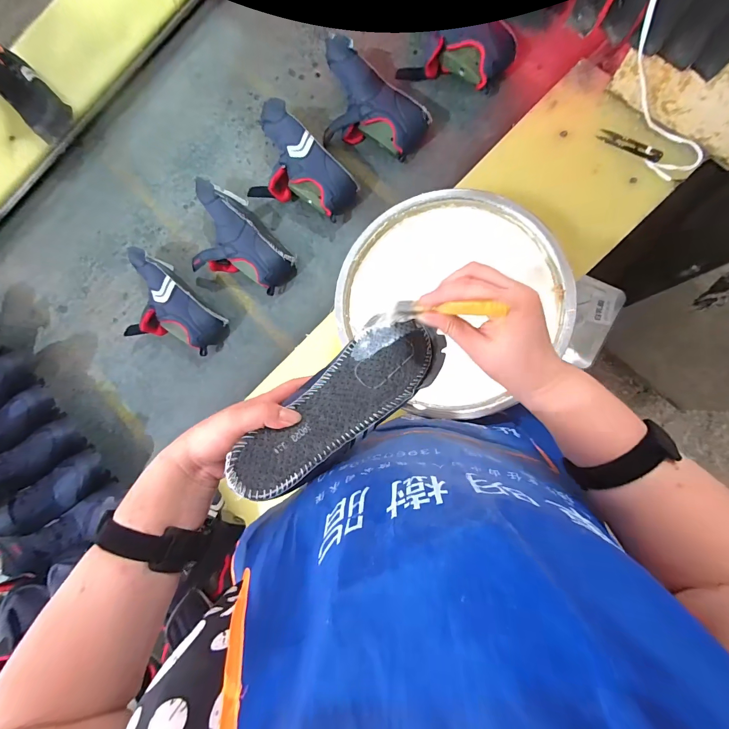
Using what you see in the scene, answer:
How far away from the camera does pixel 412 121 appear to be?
0.632 m

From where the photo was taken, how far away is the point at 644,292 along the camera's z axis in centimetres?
121.1

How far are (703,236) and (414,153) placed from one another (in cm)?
98.0

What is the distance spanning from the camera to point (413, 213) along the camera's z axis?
53.5cm

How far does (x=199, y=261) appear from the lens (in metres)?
0.686

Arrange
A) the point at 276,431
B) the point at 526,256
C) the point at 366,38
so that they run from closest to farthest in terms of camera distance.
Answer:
the point at 276,431, the point at 526,256, the point at 366,38

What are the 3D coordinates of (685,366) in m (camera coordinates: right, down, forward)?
(1.153, 0.006, 1.218)

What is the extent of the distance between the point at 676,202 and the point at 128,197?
5.166 feet

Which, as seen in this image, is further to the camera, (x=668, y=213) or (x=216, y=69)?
(x=668, y=213)

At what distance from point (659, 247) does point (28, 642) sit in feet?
5.456

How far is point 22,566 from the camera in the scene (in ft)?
1.810

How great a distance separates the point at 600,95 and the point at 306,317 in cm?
65.1

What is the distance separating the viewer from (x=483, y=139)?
65.9cm

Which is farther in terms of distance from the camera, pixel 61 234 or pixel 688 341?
pixel 688 341

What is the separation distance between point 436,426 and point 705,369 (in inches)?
54.16

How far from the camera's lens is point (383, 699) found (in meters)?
0.125

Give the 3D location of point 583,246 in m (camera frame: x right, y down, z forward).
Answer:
(0.371, -0.200, 0.577)

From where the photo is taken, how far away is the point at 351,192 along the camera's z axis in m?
0.654

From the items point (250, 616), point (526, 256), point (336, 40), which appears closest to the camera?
point (250, 616)

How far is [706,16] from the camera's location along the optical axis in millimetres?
430

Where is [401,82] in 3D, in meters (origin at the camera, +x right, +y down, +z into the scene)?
(0.075, -0.580, 0.698)

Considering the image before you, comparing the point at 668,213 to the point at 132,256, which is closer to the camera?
the point at 132,256

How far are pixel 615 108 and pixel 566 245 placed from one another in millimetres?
248
